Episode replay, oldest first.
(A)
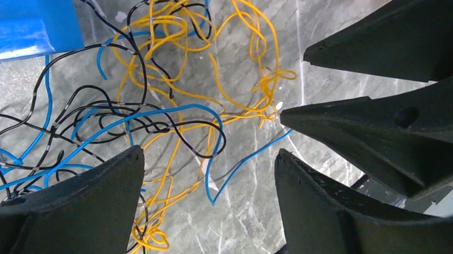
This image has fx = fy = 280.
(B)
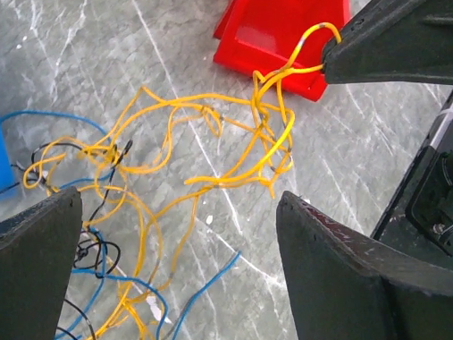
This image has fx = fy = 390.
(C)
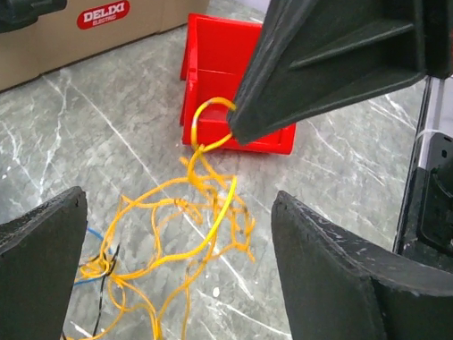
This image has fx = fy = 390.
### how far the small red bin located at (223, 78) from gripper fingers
About 405 mm

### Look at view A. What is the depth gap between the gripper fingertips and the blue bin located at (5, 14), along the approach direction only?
About 21 mm

